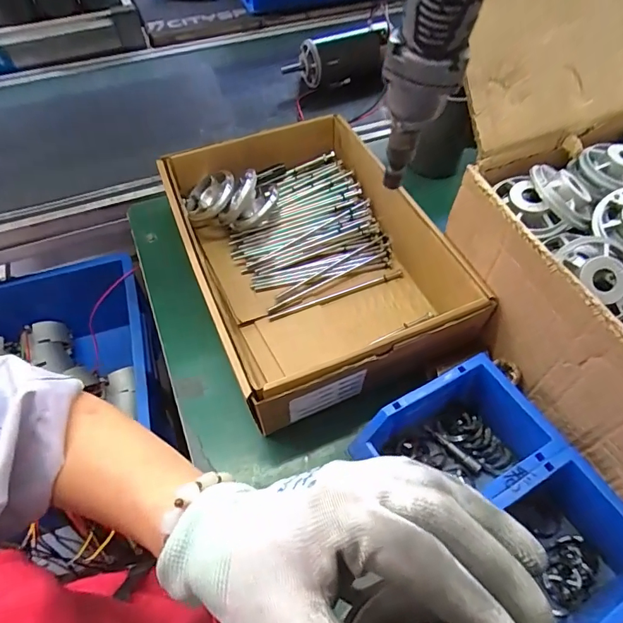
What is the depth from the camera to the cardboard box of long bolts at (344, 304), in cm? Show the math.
Edges: (265, 130), (378, 384)
Physical span across the line of sight ≈ 34.2 cm
Apparent span = √((378 − 265)² + (384 − 130)²) = 278 px
Focal length ≈ 450 px
Depth = focal length × physical span ÷ apparent span = 450 × 34.2 ÷ 278 = 55.4 cm
